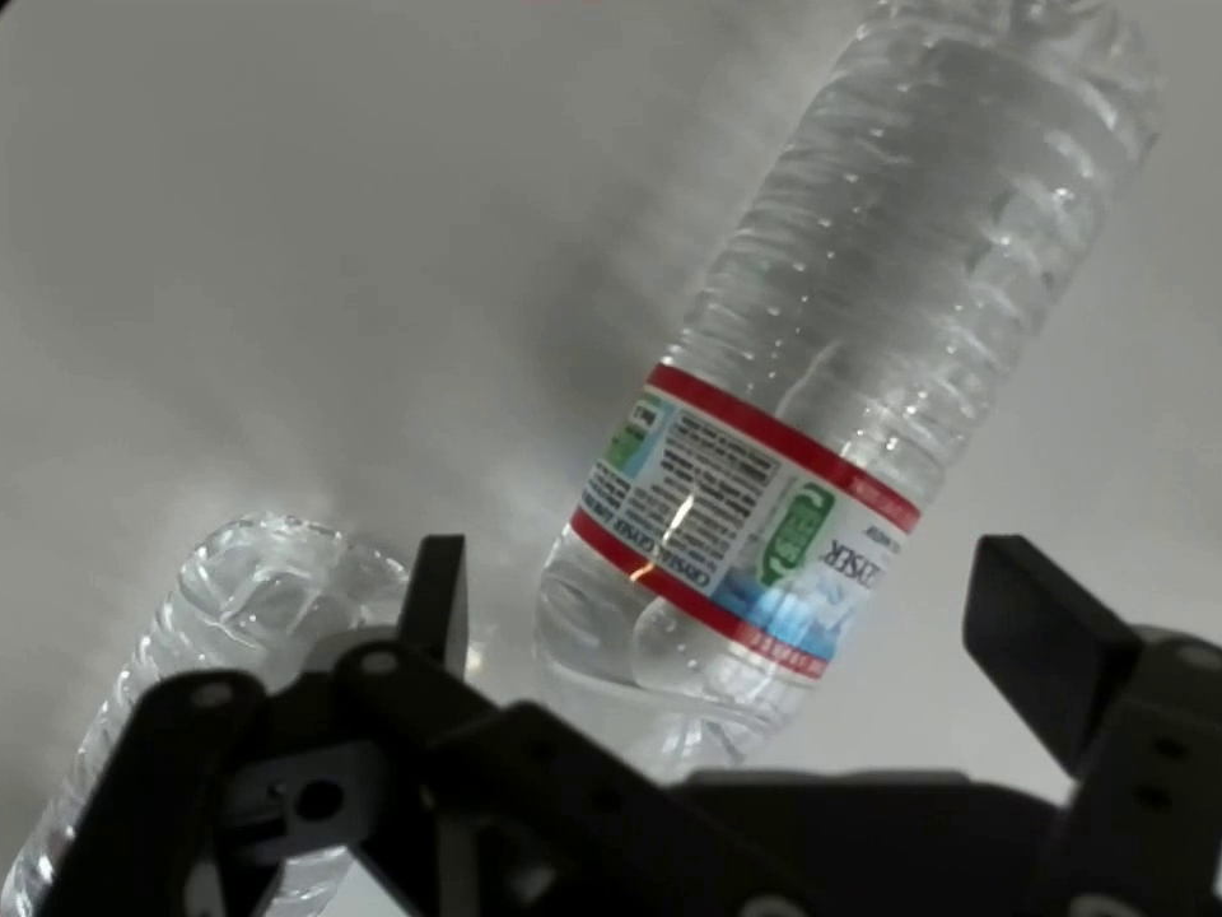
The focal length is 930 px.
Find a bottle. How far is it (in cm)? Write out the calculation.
Location: (905, 250)
Opposite edges: (705, 282), (965, 443)
Span in pixels = √((965 - 705)² + (443 - 282)²) = 306 px
Physical span ≈ 6.2 cm
Depth = focal length × physical span / span in pixels = 930 × 6.2 / 306 = 18.8 cm
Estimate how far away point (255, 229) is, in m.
0.238
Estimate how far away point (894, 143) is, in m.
0.184
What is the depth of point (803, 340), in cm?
18.2
